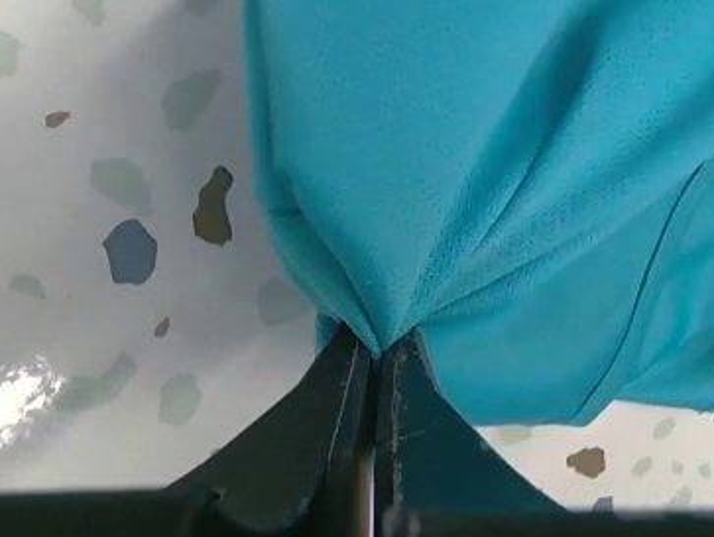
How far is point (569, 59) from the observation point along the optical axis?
6.37 inches

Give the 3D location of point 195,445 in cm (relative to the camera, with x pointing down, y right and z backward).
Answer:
(4.6, -4.1, -20.7)

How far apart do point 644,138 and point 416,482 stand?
119 mm

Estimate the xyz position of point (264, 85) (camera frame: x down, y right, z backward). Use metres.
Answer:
(-0.039, -0.019, -0.161)

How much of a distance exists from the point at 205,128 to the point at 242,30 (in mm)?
25

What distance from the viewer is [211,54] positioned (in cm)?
18.0

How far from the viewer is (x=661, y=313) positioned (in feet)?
0.834

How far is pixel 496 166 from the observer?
0.503ft

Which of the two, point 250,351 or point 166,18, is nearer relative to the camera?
point 166,18

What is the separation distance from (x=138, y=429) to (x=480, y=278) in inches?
3.79

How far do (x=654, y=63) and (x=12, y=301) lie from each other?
0.503 feet

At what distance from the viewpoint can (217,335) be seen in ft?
0.658

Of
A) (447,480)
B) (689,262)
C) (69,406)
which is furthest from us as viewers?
(689,262)

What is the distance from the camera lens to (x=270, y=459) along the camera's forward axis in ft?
0.278

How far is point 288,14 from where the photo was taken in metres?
0.153

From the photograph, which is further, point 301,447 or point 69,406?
point 69,406

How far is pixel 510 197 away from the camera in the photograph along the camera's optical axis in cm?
15.7

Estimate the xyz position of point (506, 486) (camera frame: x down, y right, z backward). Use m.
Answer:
(0.021, 0.015, -0.075)

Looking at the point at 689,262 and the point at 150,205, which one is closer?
the point at 150,205

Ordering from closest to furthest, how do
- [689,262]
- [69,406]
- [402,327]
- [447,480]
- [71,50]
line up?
1. [447,480]
2. [402,327]
3. [71,50]
4. [69,406]
5. [689,262]

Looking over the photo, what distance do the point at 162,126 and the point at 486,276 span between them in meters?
0.083

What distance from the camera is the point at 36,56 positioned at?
0.544 feet

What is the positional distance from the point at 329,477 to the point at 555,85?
0.365 feet
